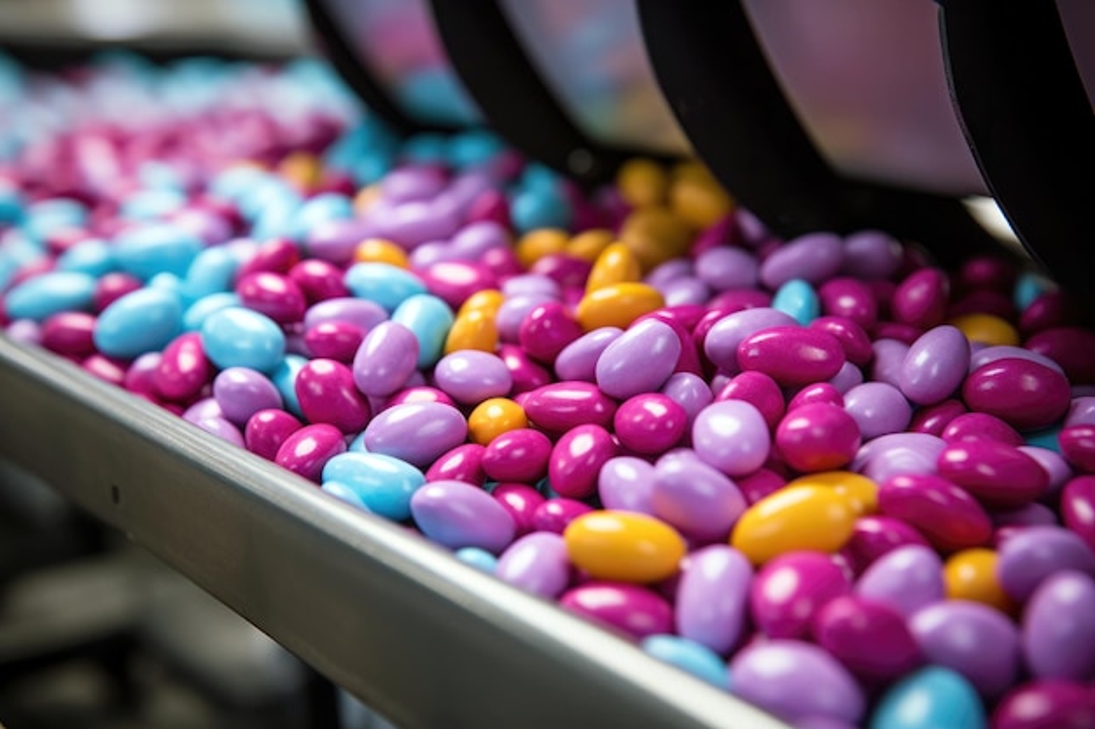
Question: How much jaw opening does the purple candy at pixel (969,642) require, in cm?
Answer: 0.9

Question: Between the light blue candy at pixel (376,481) and the purple candy at pixel (969,642), what's the distance, in cm?
Answer: 9.5

Question: Tell me how wide the magenta candy at pixel (1018,392) is. Give it in cm.
Answer: 1.1

